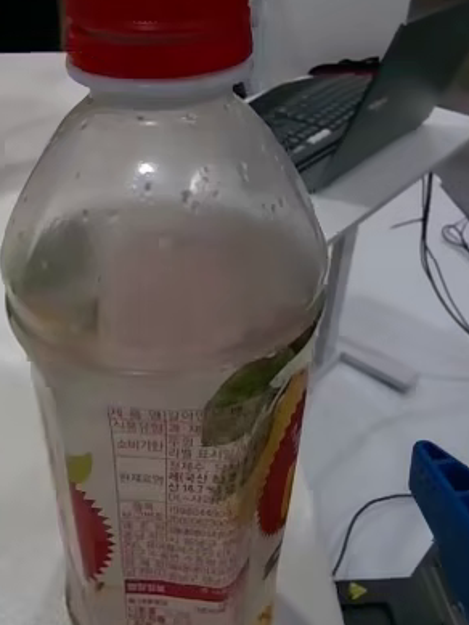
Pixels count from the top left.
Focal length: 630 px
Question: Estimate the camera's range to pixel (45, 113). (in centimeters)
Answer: Around 60.5 centimeters.

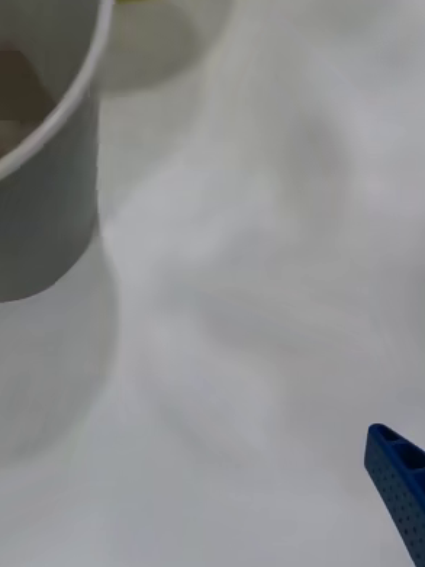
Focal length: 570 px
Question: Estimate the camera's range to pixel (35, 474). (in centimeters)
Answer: Around 39.3 centimeters.

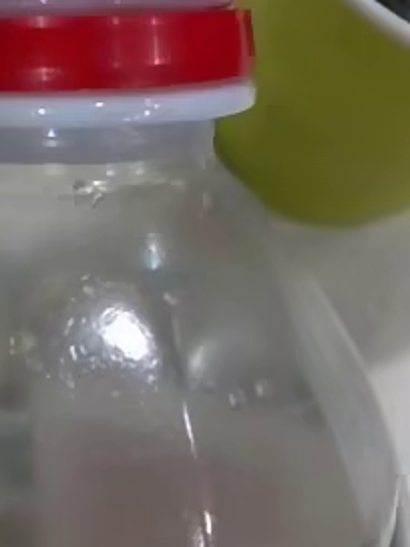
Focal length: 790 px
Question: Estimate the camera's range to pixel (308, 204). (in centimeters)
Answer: Around 44.5 centimeters.

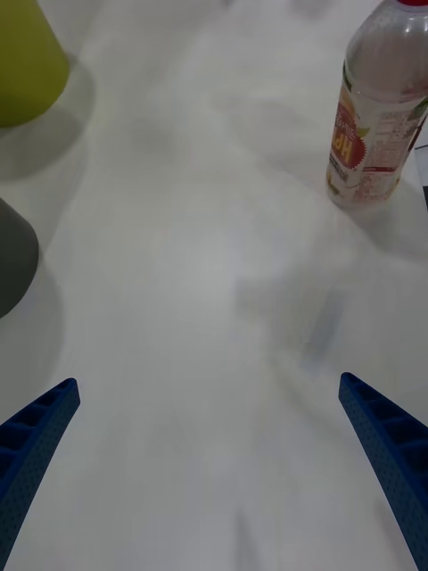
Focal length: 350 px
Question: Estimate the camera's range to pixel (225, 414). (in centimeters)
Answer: Around 32.5 centimeters.

